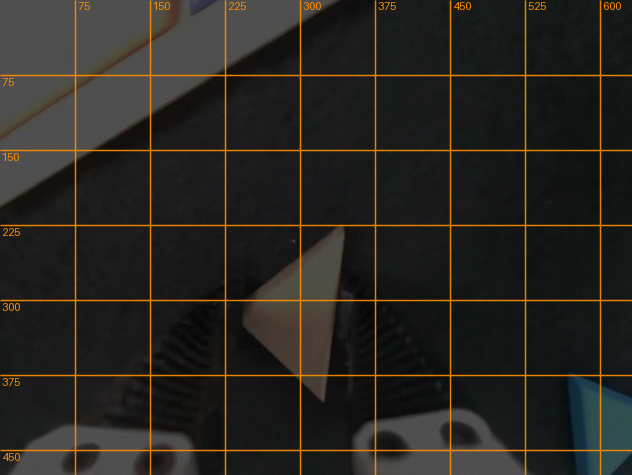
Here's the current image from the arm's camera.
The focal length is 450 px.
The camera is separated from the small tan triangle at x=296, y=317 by 118 mm.
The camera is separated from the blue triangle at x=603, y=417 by 142 mm.
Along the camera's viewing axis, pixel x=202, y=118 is 105 mm out.
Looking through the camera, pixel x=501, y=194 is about 118 mm away.
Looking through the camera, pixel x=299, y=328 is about 119 mm away.
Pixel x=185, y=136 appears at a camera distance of 106 mm.
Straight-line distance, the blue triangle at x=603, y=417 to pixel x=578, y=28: 116 mm.
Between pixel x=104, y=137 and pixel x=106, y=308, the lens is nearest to pixel x=104, y=137.
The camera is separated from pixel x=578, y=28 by 106 mm.
